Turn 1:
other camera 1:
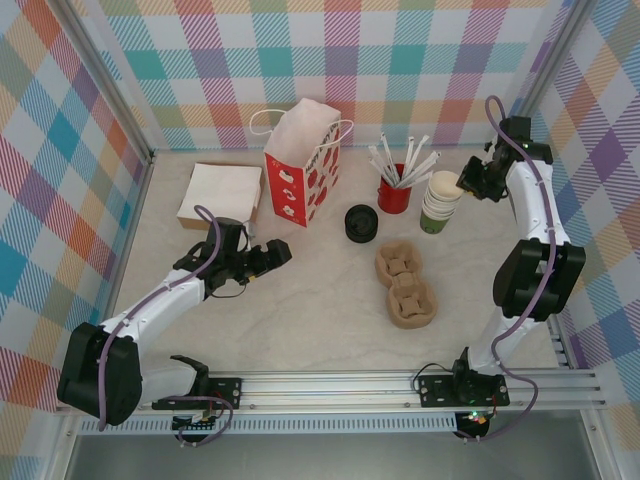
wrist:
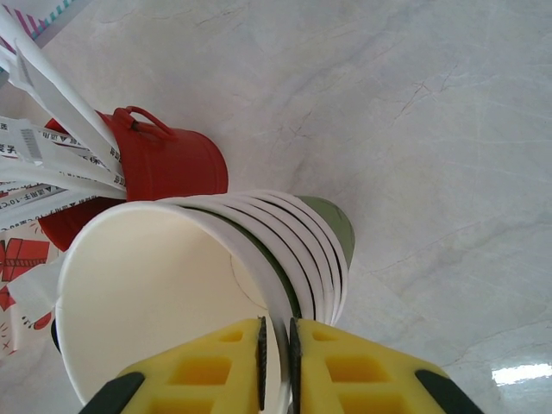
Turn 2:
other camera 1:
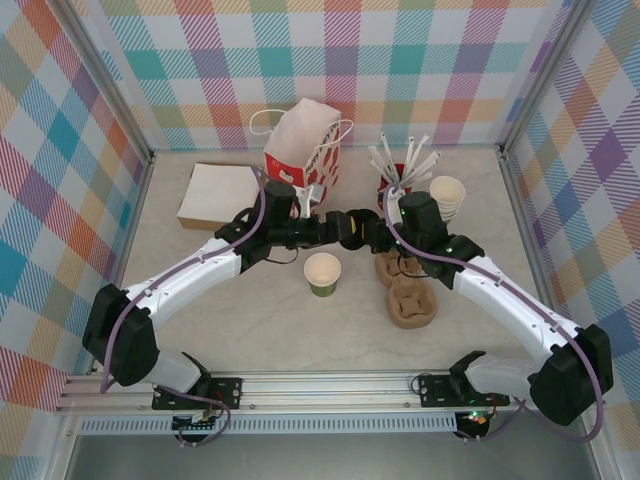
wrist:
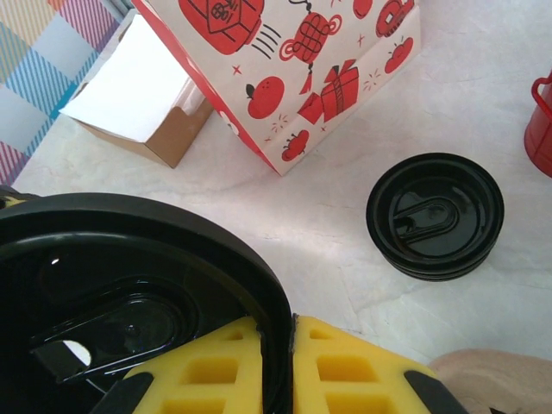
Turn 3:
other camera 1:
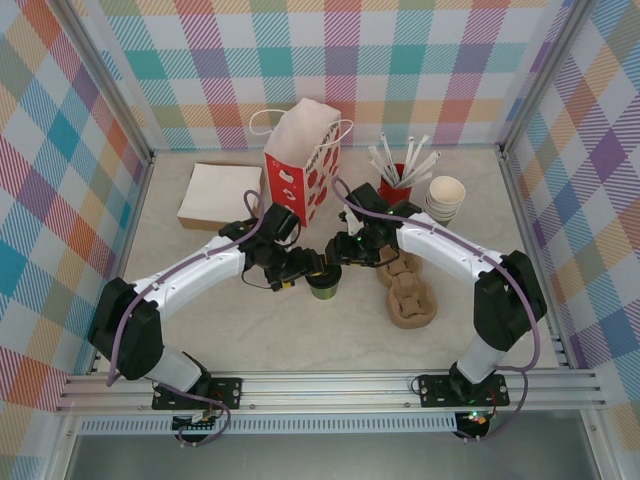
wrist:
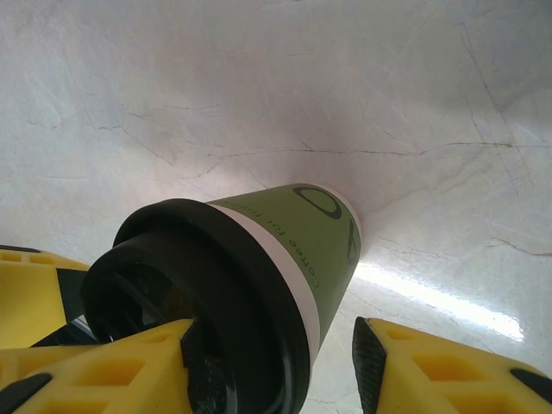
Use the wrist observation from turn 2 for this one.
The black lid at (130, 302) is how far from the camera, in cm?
9.9

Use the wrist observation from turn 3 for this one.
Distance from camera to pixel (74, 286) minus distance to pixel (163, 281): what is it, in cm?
5.9

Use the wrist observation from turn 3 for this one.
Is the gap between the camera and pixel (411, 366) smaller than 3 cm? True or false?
False

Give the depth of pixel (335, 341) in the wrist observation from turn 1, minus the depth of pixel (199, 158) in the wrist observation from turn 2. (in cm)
-36.1

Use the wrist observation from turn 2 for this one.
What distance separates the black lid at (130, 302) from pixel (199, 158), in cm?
35.3

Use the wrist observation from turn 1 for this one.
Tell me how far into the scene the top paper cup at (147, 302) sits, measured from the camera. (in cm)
14.7

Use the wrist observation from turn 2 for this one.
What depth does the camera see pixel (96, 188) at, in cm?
49.2

